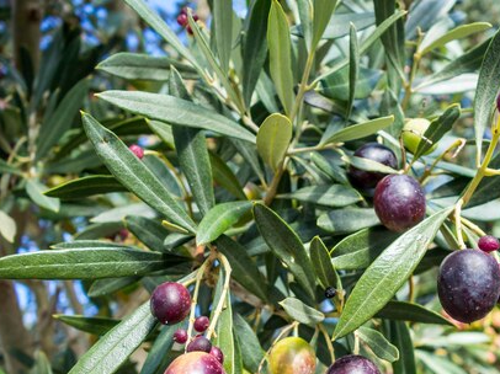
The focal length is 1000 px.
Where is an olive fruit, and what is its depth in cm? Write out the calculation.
Pixel: (468, 284)
Edge pixels: (464, 321), (472, 250)
Span in pixels = √((472 − 464)² + (321 − 250)²) = 71 px
Physical span ≈ 2.0 cm
Distance = focal length × physical span ÷ span in pixels = 1000 × 2.0 ÷ 71 = 28.2 cm
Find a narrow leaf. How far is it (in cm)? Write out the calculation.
Pixel: (387, 274)
Edge pixels: (333, 337), (447, 208)
Span in pixels = √((447 − 333)² + (337 − 208)²) = 172 px
Physical span ≈ 4.9 cm
Distance = focal length × physical span ÷ span in pixels = 1000 × 4.9 ÷ 172 = 28.5 cm
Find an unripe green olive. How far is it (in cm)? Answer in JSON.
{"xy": [291, 367], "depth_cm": 31.2}
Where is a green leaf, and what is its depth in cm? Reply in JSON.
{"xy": [79, 262], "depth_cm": 30.2}
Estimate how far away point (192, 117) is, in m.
0.323
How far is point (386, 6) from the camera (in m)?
0.345
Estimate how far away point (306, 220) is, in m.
0.353
